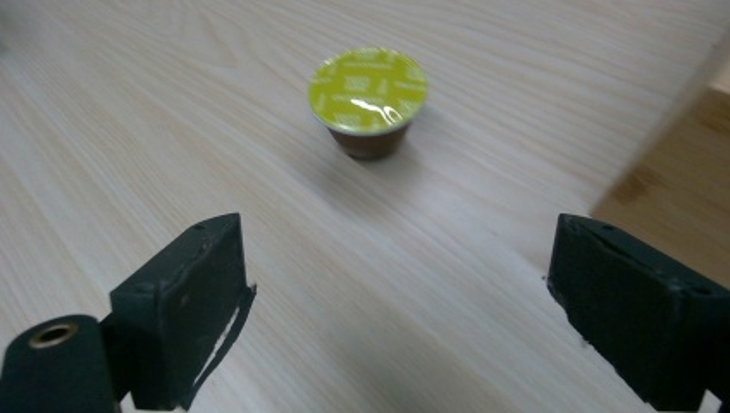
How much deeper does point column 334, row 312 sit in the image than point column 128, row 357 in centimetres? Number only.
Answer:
9.2
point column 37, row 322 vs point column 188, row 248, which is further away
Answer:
point column 37, row 322
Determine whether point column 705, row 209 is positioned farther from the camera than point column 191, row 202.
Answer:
No.
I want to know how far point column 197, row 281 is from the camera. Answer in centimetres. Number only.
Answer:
7.1
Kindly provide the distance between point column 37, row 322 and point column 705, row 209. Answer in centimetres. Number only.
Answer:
26.3
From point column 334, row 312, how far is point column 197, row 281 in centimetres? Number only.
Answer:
9.0
